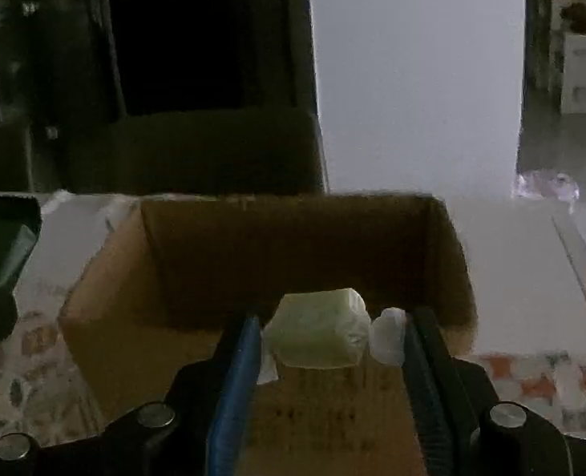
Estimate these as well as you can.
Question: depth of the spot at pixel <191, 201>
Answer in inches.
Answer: around 14.4 in

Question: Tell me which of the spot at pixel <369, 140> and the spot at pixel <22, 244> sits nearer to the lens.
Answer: the spot at pixel <22, 244>

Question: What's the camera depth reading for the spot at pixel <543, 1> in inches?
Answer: around 122.2 in

